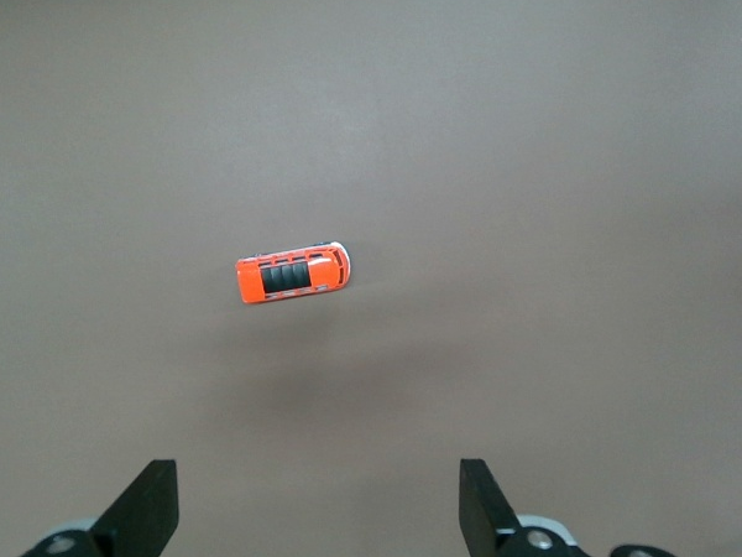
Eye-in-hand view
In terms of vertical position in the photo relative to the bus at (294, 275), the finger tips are further down.
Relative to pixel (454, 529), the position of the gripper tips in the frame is higher.
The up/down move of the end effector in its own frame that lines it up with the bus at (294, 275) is 4.4 cm up.
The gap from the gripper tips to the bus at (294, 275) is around 35.0 cm.
